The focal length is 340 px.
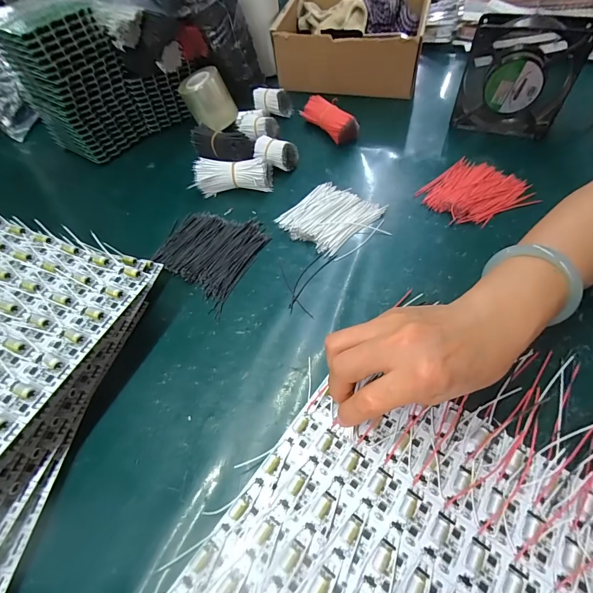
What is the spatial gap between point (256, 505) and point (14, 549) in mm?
157

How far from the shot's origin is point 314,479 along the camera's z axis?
24.5 centimetres

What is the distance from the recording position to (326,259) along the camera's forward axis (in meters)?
0.361

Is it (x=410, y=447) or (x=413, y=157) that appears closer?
(x=410, y=447)

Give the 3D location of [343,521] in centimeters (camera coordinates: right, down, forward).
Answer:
(3.2, 15.0, 22.8)

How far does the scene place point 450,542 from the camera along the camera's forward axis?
0.218m

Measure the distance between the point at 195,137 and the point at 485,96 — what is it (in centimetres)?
37.6

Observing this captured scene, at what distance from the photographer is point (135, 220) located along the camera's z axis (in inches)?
16.35

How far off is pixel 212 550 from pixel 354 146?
46.3 cm

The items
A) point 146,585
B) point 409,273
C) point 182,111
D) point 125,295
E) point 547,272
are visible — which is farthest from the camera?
point 182,111

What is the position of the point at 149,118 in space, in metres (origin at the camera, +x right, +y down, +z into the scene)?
(-0.210, -0.255, 0.490)

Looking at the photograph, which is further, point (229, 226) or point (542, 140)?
point (542, 140)

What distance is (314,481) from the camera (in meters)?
0.244

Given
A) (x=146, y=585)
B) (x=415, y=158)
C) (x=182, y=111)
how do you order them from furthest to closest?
(x=182, y=111), (x=415, y=158), (x=146, y=585)

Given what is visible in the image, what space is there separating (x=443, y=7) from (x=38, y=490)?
878 mm

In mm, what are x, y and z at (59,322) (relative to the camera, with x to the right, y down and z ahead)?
(-184, 20, 266)

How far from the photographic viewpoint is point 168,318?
33.1cm

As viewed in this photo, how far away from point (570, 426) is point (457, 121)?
0.398 metres

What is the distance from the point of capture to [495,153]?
462 millimetres

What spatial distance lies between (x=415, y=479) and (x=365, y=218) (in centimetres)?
26.1

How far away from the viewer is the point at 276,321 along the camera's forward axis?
1.064 feet

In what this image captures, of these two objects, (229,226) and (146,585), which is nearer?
(146,585)

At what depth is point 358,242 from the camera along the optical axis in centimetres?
37.0
